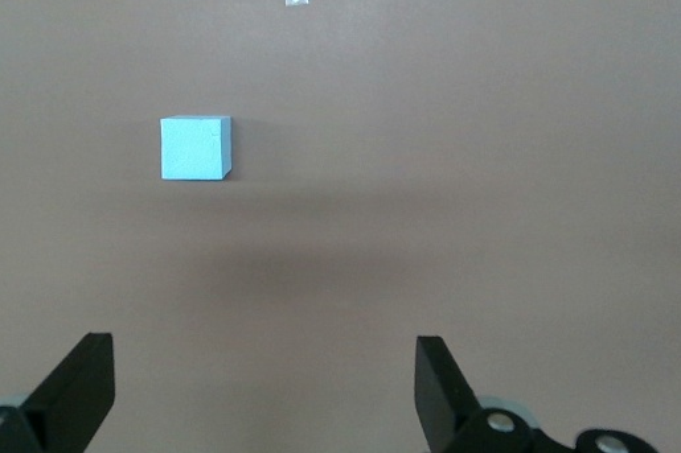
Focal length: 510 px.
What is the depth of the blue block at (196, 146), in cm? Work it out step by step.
Actual span ~ 6.2 cm
Opposite edges: (196, 116), (196, 180)
Apparent span = 180 - 116 = 64 px
Distance from the camera = focal length * actual span / apparent span = 510 * 6.2 / 64 = 49.4 cm
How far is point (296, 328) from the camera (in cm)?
59.4
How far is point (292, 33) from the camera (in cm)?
53.9
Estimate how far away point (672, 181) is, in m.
0.56
